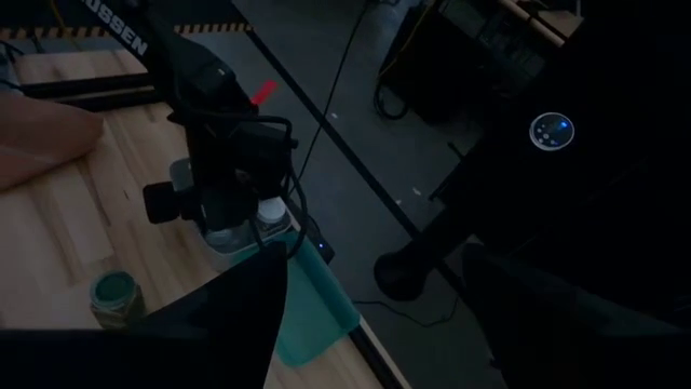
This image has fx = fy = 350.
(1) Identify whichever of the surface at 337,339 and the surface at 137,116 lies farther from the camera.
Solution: the surface at 137,116
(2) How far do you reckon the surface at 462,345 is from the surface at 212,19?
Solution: 2.63 meters
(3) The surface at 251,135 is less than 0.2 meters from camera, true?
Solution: no
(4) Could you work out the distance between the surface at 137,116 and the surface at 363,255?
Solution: 1.22 meters
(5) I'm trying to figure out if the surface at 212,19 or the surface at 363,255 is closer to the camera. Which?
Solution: the surface at 363,255
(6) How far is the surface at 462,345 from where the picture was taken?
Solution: 1.62 meters
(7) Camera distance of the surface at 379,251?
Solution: 1.77 meters
